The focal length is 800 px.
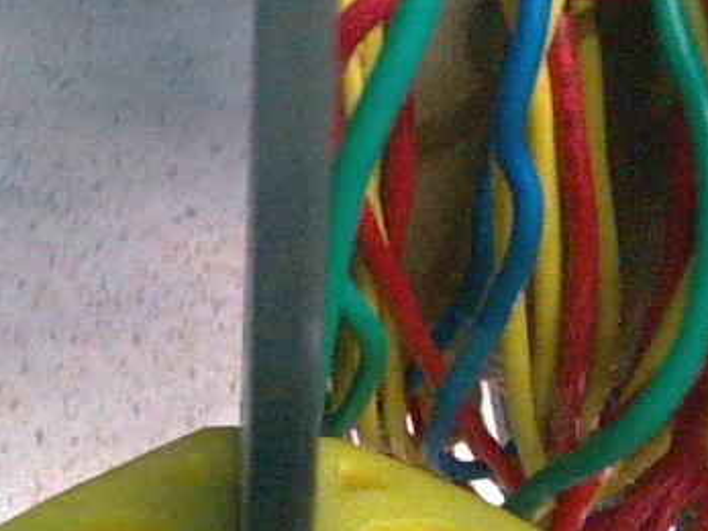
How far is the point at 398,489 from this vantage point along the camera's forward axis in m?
0.080

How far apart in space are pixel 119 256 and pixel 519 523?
0.237 m

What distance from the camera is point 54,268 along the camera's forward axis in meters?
0.277

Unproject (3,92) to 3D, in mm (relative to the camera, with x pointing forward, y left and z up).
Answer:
(266, 125, 61)

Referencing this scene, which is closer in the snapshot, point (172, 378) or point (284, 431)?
point (284, 431)

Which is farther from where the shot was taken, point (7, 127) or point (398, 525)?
point (7, 127)

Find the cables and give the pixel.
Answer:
(566, 215)

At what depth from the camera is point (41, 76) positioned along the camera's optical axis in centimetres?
27.2

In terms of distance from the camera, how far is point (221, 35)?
0.998 ft

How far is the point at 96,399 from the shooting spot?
285mm

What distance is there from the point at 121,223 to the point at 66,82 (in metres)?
0.056

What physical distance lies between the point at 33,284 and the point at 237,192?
0.085 meters

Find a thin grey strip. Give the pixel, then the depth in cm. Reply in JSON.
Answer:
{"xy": [298, 111], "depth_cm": 4.8}

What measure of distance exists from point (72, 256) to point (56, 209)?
1.8 cm

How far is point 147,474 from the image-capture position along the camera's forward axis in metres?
0.080

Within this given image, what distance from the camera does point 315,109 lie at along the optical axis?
48 mm

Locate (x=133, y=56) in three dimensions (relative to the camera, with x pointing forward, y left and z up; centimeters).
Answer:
(28.8, 8.3, 7.9)

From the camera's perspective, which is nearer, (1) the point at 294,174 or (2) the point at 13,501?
(1) the point at 294,174

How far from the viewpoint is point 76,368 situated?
0.281m
